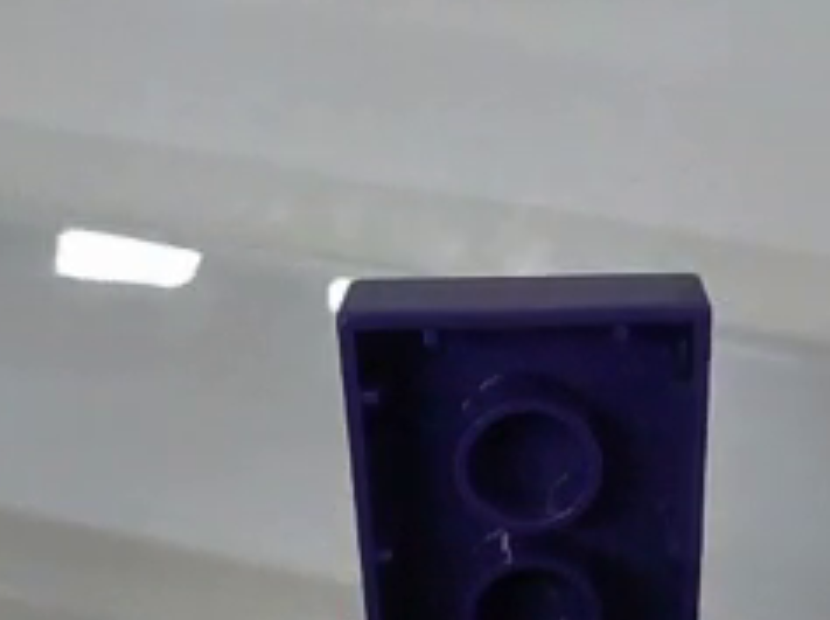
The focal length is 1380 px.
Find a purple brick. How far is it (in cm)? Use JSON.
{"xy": [527, 411], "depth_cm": 12.0}
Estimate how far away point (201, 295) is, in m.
0.269
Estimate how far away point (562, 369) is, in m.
0.122
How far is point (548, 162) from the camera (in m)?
0.255
